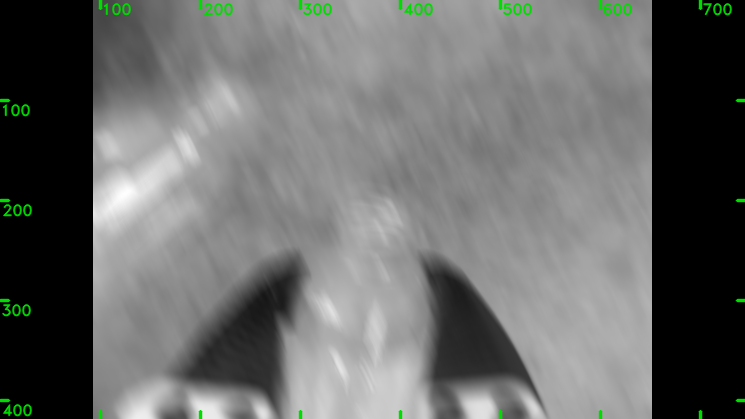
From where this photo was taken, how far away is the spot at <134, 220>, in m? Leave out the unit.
0.151

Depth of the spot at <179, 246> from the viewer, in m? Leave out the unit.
0.157

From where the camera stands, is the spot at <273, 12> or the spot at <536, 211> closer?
spot at <273, 12>

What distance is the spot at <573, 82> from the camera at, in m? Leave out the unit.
0.137

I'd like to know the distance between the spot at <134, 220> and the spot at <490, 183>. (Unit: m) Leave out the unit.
0.137

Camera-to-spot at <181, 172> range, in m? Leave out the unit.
0.144

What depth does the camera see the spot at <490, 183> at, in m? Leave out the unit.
0.151

